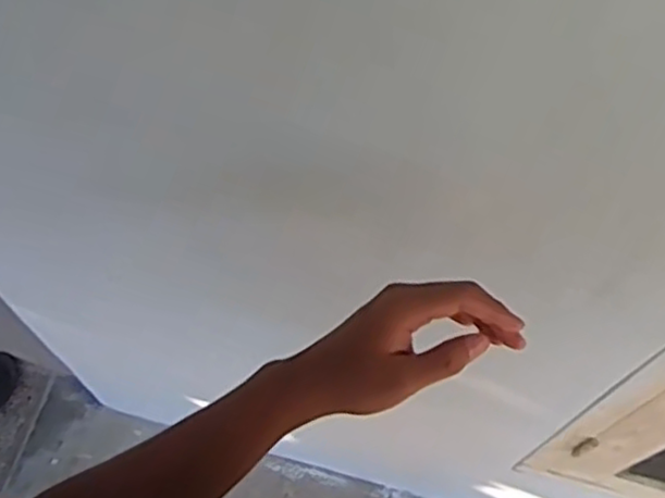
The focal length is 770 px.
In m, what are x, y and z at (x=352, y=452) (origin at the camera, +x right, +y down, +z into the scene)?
(0.043, 0.448, 1.699)

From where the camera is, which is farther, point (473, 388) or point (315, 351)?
point (473, 388)

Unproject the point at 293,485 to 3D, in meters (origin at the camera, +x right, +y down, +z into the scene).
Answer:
(-0.086, 0.522, 1.705)

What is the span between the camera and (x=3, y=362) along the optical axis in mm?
1739

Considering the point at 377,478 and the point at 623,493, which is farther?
the point at 377,478

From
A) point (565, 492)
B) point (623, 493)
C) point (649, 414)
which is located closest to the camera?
point (649, 414)

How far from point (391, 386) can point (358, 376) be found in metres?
0.023

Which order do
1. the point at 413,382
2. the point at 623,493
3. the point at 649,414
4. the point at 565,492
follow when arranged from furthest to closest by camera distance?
the point at 565,492 → the point at 623,493 → the point at 649,414 → the point at 413,382

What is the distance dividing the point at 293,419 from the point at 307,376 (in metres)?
0.031

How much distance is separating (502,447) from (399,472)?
0.228 m

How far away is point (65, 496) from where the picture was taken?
0.527 metres

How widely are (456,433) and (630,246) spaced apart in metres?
1.168

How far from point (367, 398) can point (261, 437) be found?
0.083m

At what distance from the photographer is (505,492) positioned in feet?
5.311

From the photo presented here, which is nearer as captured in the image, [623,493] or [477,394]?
[623,493]

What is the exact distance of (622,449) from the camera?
102.4cm

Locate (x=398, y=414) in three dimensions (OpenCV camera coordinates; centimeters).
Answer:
(14.6, 36.5, 170.5)

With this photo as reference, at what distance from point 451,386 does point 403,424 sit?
0.441ft

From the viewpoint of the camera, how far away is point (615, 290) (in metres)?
0.660

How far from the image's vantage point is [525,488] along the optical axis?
1632 mm

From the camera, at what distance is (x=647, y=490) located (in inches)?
47.24

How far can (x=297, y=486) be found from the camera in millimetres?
1705

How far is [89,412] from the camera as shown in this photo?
177.1 cm
